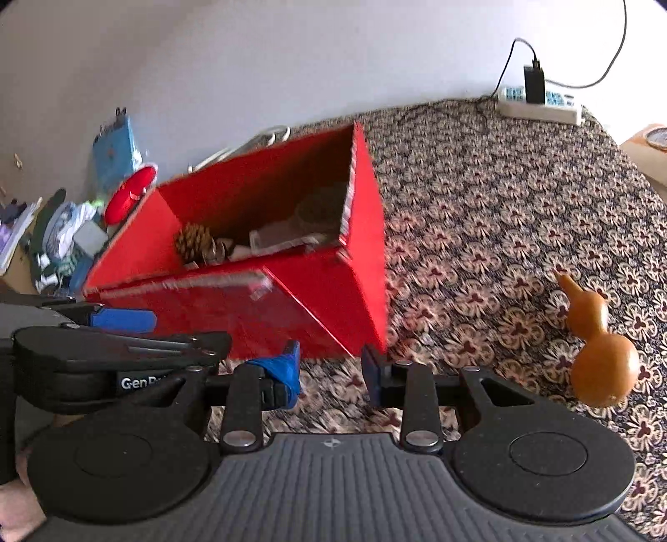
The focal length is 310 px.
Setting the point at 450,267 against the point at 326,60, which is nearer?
the point at 450,267

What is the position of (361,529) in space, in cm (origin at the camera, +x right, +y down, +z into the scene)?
(0.4, 3.8, 3.5)

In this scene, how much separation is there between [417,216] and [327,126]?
40.3 cm

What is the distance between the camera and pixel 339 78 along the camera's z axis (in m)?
0.600

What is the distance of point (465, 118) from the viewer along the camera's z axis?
50.4 centimetres

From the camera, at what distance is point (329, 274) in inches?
7.53

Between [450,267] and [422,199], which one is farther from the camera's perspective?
[422,199]

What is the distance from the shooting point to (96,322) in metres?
0.176

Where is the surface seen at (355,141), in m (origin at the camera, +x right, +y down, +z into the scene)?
(0.019, -0.120, 0.266)

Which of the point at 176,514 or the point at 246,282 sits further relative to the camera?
the point at 246,282

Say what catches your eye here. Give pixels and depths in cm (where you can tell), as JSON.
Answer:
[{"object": "power strip", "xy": [543, 109], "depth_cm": 41.2}, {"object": "orange gourd", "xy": [600, 358]}, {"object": "red cardboard box", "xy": [354, 292], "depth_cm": 20.3}, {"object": "pine cone", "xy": [193, 241], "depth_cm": 40.7}, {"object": "blue pouch", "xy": [112, 154], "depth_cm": 75.3}]

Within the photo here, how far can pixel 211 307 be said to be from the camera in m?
0.228

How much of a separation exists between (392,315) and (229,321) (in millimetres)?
151

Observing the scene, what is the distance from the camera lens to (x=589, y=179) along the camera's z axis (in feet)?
1.029

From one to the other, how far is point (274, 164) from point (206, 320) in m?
0.201

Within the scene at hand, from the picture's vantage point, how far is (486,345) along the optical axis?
0.796ft

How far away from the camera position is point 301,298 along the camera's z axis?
0.694ft

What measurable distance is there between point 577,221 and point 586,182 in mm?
93
